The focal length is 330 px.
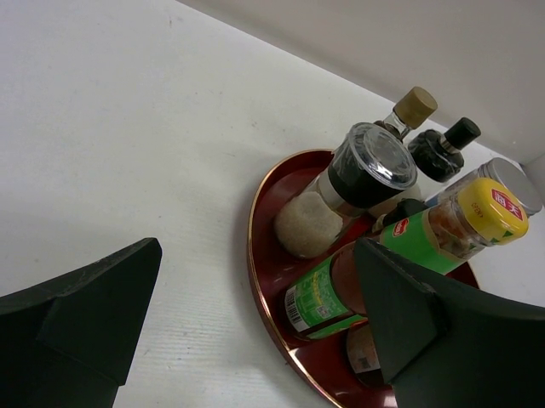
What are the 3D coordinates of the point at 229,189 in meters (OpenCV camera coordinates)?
(-0.038, -0.019, 0.340)

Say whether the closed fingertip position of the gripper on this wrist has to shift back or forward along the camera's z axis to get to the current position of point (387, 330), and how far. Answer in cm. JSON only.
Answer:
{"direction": "back", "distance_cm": 3.8}

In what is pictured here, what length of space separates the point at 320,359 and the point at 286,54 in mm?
465

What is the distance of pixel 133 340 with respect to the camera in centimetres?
12.1

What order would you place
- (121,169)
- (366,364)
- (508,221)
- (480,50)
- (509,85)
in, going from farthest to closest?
(509,85)
(480,50)
(121,169)
(366,364)
(508,221)

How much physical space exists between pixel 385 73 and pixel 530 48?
232mm

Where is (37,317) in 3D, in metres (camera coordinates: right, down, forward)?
(-0.050, 0.024, 0.072)

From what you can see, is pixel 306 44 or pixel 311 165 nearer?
pixel 311 165

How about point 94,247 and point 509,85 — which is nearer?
point 94,247

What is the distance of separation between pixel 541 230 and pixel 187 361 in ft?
2.272

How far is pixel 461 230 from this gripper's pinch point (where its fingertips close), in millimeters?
101

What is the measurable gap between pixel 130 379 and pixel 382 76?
0.613m

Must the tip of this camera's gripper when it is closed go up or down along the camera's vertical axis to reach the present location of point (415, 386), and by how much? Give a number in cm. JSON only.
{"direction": "down", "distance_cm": 3.2}

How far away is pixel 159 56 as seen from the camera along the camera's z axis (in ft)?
1.322

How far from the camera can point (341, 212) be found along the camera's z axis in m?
0.273

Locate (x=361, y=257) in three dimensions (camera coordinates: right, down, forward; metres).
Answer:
(0.040, 0.021, 0.141)

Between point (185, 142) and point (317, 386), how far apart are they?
25.8 centimetres

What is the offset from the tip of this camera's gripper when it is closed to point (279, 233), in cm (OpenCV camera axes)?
(1.8, 0.7, 17.0)

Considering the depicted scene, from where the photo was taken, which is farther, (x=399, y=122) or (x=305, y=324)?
(x=399, y=122)

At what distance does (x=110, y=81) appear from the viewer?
0.348 m

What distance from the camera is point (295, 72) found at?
1.727ft

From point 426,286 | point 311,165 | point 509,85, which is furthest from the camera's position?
point 509,85

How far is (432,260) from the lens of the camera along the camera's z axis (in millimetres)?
174

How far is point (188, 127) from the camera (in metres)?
0.362

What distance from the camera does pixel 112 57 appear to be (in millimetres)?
368

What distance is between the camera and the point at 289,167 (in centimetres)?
37.6

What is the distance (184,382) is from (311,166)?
27.1 cm
